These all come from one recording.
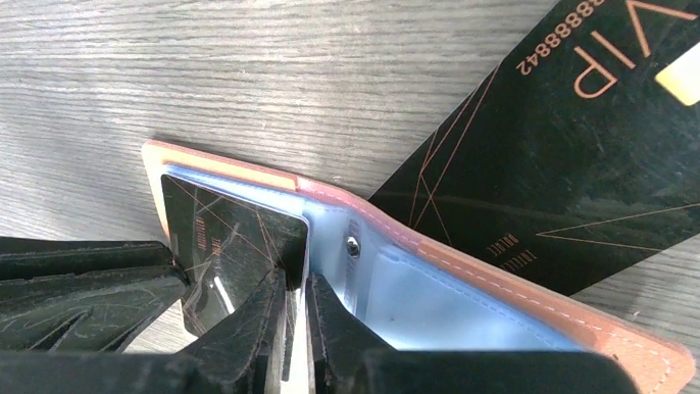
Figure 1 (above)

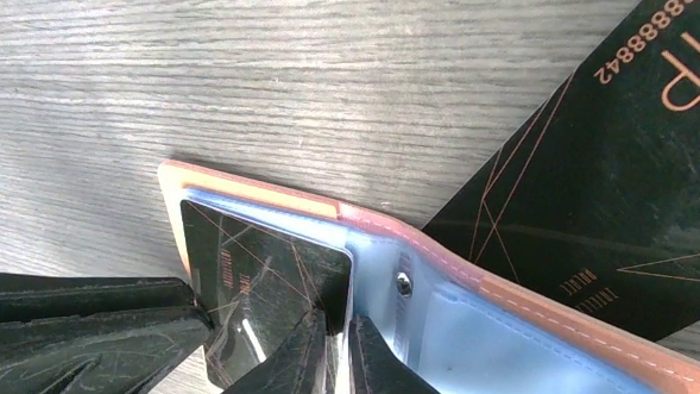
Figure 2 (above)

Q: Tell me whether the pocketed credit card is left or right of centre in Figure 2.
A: right
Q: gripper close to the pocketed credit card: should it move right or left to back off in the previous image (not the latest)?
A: left
